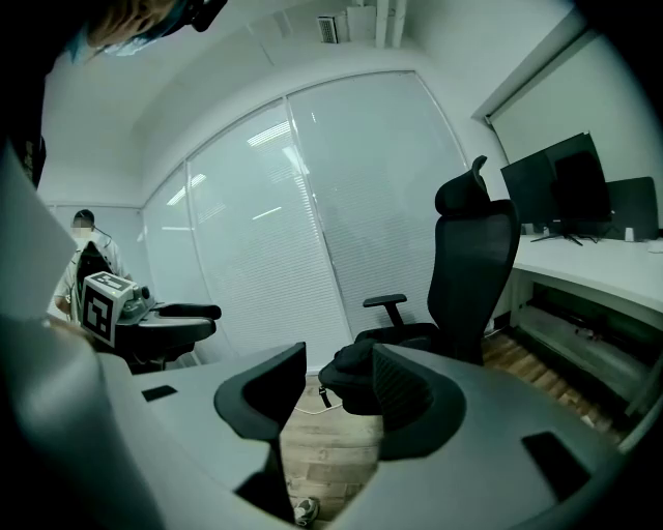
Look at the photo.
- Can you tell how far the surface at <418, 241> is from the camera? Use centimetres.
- 103.0 centimetres
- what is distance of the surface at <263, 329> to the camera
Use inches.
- 49.3 inches
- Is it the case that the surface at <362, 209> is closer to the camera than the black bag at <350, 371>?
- no
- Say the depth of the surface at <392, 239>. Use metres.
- 1.050 metres
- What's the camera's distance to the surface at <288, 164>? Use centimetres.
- 106.4 centimetres
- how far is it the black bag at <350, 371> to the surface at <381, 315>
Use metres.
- 0.882 metres
